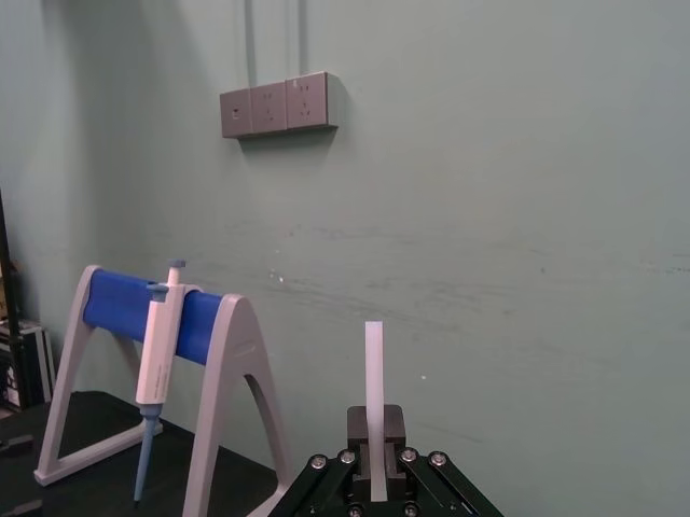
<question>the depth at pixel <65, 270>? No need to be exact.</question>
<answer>1359 millimetres</answer>
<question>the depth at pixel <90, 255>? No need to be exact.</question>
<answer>1261 millimetres</answer>
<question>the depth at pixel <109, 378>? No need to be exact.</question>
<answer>1373 millimetres</answer>
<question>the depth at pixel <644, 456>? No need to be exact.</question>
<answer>564 millimetres</answer>
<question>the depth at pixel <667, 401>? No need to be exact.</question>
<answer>541 millimetres</answer>
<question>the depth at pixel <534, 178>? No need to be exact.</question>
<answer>588 millimetres</answer>
